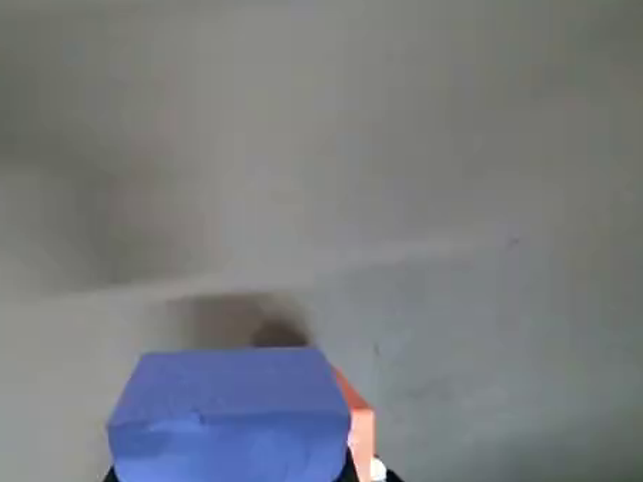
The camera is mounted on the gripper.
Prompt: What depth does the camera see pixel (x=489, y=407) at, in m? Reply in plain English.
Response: Depth: 0.351m.

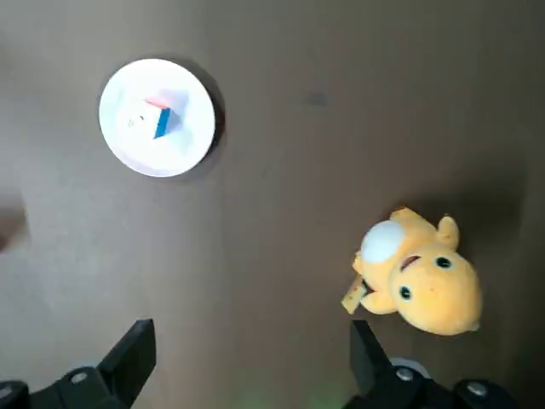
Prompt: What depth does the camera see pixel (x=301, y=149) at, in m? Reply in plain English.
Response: Depth: 0.560m.

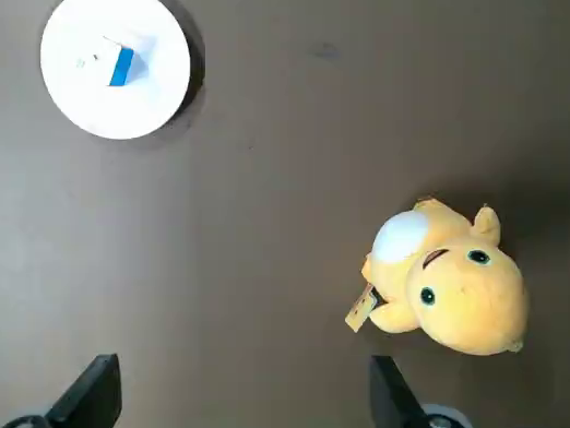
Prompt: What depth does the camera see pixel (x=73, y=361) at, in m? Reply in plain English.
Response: Depth: 0.616m.

